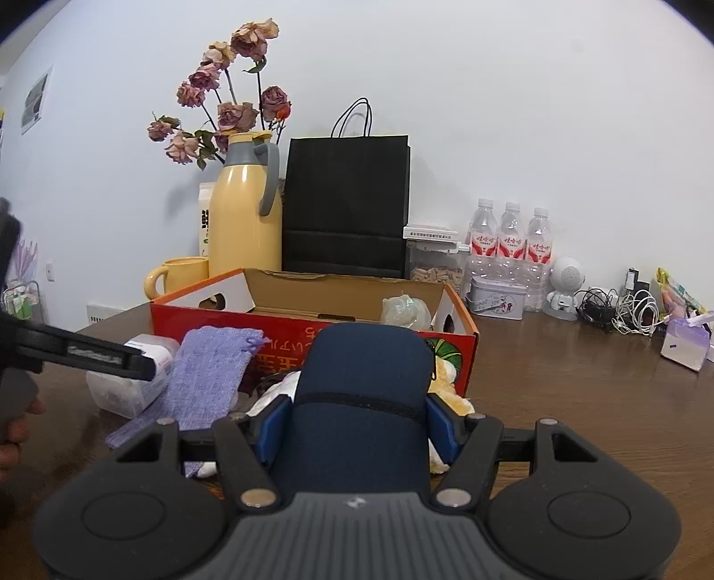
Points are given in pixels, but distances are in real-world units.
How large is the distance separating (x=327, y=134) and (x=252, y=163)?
0.854 ft

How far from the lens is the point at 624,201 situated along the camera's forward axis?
1.866 feet

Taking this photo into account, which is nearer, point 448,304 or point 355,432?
point 355,432

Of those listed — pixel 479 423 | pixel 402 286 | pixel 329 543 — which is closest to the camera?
pixel 329 543

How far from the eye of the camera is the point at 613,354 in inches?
17.17

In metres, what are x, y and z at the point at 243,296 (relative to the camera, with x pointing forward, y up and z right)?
(0.507, 0.040, -0.182)

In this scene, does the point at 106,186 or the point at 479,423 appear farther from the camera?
the point at 106,186

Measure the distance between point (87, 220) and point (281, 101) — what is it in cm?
99.7

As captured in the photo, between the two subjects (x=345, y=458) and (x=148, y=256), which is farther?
(x=148, y=256)

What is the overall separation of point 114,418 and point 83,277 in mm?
1239

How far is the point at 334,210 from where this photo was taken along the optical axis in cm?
63.6

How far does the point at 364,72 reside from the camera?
0.621m

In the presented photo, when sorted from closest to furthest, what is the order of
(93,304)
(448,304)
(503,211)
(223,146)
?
(448,304) → (223,146) → (503,211) → (93,304)

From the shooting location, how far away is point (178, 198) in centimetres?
81.9

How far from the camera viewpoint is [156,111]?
751mm

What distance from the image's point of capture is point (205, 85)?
47.6 cm

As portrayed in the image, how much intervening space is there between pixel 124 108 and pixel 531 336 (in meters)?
1.386

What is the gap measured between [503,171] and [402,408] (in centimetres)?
69.8

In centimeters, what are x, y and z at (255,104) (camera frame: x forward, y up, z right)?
(69.4, 56.1, -26.7)

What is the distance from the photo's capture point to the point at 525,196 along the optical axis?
635 mm

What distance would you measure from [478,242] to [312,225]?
34.4cm

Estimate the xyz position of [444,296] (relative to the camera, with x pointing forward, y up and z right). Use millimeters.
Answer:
(467, 36, 125)

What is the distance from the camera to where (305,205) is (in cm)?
64.6
